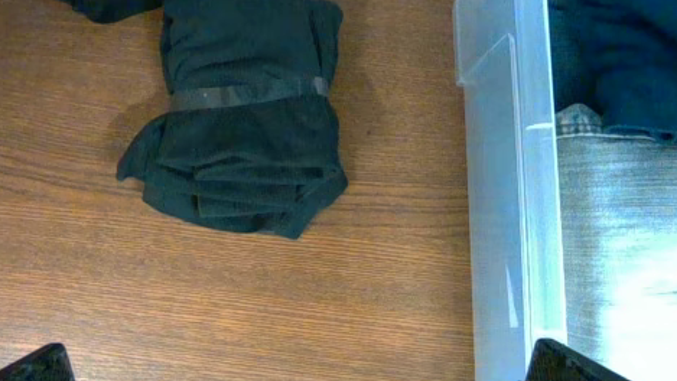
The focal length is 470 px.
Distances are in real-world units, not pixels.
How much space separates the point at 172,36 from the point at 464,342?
275mm

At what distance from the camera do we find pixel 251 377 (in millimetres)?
304

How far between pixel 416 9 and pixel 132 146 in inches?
8.62

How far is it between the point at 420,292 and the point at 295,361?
9.6 cm

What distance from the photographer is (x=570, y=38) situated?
0.333 m

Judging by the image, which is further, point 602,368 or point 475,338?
point 475,338

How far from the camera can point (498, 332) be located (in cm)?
28.5

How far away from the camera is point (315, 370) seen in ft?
1.009

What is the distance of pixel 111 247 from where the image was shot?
0.307 m

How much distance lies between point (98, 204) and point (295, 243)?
137 mm

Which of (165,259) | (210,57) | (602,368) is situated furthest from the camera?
(165,259)

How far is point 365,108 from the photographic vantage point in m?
0.331

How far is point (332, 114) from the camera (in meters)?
0.291

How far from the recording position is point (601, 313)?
31.9cm

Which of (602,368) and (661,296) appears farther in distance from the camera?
(661,296)

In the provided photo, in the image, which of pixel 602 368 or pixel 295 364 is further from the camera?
pixel 295 364

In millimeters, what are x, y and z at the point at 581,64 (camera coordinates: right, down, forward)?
(165, -86, 332)

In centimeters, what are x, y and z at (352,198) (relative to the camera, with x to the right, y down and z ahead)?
(0.9, 0.6, 32.3)

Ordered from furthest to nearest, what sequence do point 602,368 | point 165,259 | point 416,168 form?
1. point 416,168
2. point 165,259
3. point 602,368

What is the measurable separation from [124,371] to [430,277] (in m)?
0.214

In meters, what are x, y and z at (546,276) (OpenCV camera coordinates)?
(0.083, 0.034, 0.192)

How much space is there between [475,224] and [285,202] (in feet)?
0.421

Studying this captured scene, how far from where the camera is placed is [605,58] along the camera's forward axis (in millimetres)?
318
